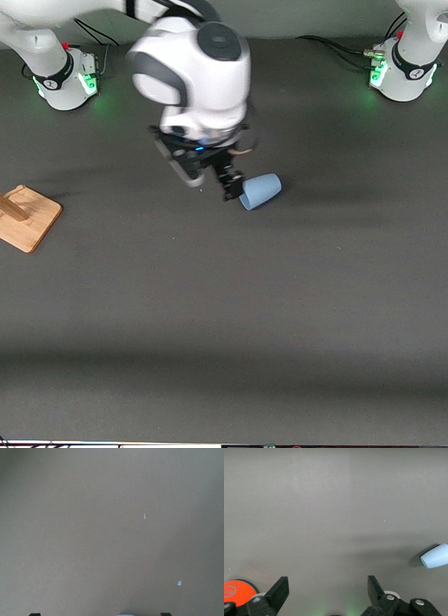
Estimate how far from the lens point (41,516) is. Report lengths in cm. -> It's about 44.8 cm away.
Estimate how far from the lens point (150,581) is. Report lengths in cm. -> It's about 42.8 cm away.
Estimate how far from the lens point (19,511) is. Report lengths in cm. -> It's about 45.1 cm away.
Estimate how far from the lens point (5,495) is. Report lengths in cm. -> It's about 45.5 cm away.
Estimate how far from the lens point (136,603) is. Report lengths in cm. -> It's about 42.6 cm away.
